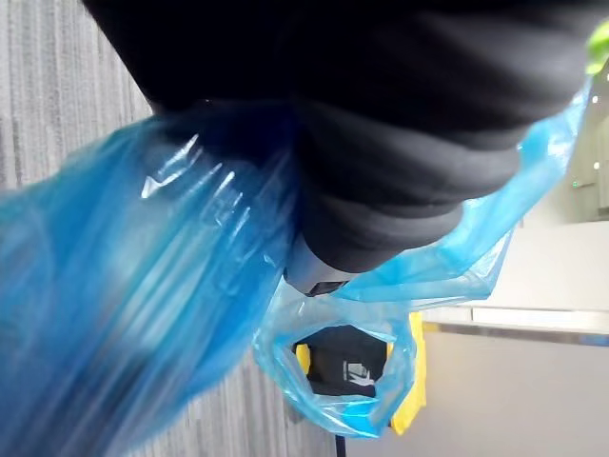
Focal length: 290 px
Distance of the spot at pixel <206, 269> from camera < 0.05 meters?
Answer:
nope
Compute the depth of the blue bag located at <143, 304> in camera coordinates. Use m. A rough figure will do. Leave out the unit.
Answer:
0.07
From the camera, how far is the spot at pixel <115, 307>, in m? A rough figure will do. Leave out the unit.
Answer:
0.07
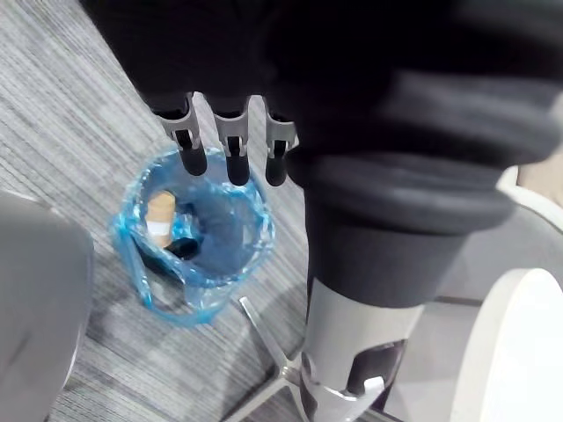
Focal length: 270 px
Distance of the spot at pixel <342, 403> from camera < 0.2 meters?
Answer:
yep
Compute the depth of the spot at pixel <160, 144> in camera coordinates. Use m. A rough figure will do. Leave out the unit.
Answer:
0.60
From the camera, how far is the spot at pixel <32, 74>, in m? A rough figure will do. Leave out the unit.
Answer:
0.48
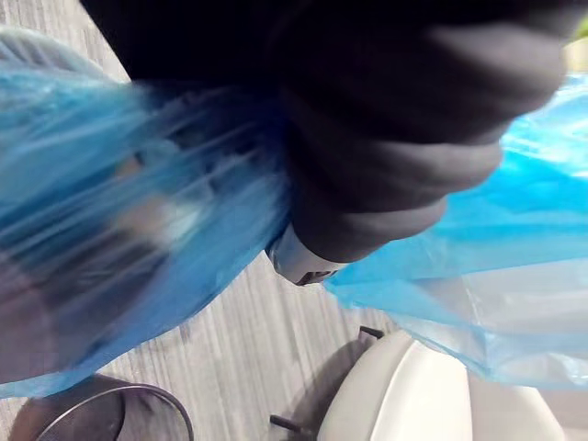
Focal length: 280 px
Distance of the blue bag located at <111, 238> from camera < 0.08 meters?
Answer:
yep
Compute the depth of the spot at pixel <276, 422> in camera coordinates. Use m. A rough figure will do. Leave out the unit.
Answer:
0.79
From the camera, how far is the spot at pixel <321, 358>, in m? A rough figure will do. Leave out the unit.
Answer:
0.95
